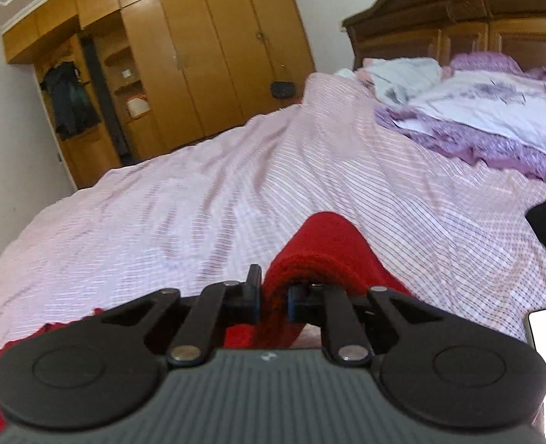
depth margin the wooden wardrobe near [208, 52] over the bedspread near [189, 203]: 163.5 centimeters.
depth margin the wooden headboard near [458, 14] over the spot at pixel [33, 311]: 20.5 centimeters.
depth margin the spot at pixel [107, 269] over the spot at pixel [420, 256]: 20.3 centimeters.
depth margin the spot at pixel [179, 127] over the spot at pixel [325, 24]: 61.3 centimeters.
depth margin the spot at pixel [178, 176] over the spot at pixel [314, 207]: 43.1 centimeters.
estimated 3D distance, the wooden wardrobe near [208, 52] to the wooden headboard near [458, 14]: 220.7 centimeters.
